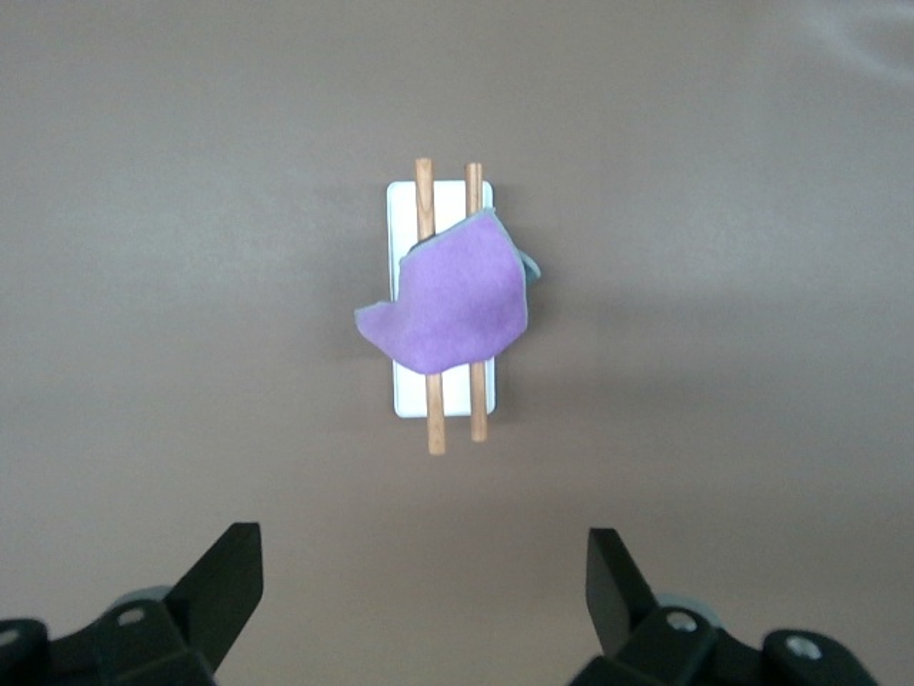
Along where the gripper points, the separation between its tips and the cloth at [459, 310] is 0.283 meters.
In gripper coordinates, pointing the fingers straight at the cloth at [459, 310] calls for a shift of 0.008 meters right and 0.068 meters up.
